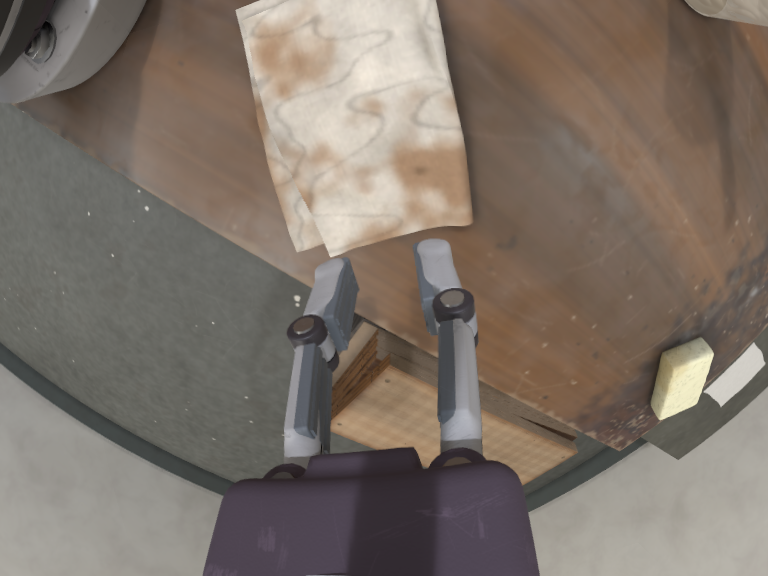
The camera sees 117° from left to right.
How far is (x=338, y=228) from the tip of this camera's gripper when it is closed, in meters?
0.111

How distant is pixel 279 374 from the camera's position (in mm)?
1436

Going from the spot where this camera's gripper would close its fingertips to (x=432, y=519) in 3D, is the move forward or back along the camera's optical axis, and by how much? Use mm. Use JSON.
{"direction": "back", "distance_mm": 83}

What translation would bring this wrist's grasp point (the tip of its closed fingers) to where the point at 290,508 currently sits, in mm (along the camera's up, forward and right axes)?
(-35, -77, -15)

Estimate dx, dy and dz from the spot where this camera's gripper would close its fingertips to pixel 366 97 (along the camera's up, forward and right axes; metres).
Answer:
(0.104, 0.056, -0.010)

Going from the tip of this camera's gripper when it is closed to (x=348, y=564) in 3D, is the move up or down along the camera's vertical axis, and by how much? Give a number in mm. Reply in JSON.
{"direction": "down", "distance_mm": 38}

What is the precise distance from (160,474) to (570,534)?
242.0 cm

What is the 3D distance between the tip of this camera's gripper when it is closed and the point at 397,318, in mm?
144

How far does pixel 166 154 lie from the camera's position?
0.204 meters

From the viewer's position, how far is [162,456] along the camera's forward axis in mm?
1857

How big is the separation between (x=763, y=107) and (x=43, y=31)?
1.565 ft

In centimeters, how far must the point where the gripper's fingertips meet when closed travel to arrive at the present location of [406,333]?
15.5

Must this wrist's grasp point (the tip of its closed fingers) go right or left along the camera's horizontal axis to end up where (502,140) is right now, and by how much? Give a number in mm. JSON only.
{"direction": "right", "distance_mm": 68}

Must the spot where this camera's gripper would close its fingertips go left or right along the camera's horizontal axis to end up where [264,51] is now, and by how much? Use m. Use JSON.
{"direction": "left", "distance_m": 0.065}

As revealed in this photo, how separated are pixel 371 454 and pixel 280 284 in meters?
1.183

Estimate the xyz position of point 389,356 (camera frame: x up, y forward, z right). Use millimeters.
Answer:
(-181, 984, 15)

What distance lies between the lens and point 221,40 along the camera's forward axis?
0.167 m

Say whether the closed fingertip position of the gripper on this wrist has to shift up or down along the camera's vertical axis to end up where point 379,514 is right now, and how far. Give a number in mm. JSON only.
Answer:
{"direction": "down", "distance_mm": 33}

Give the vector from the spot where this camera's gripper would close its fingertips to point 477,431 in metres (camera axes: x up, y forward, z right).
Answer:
(-0.029, -0.057, 0.019)

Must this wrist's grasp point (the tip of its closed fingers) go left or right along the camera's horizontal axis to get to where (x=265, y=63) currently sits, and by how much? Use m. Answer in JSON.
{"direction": "left", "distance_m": 0.065}
